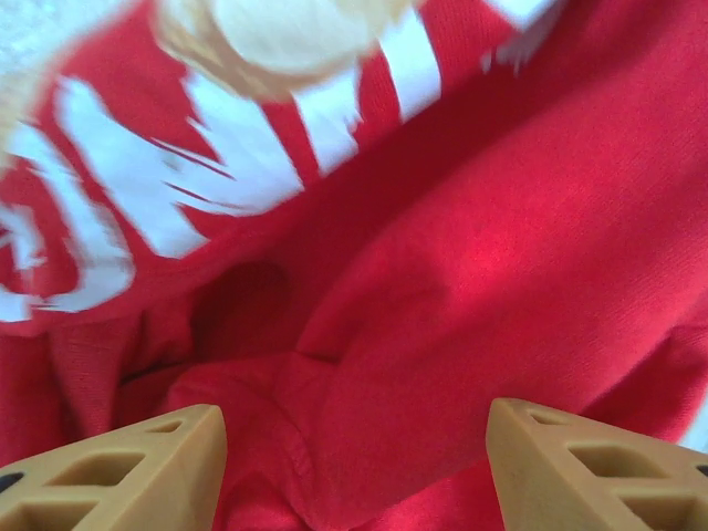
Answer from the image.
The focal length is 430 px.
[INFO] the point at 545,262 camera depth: 9.1 cm
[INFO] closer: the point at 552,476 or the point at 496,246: the point at 552,476
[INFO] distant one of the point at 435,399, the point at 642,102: the point at 435,399
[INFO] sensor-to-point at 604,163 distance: 8.3 cm
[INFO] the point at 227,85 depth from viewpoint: 7.7 cm
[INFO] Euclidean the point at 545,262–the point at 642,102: 3.4 cm
